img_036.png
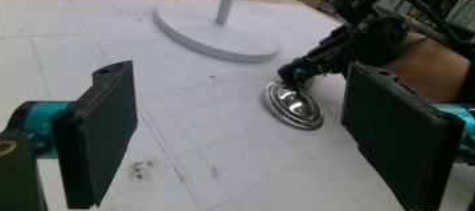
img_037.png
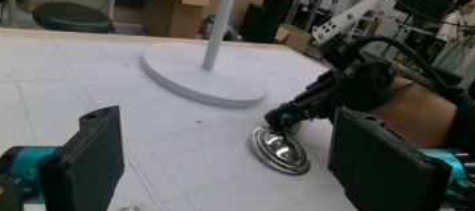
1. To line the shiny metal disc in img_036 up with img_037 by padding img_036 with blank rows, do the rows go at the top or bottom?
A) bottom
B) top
B) top
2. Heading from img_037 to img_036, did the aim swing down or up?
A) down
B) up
A) down
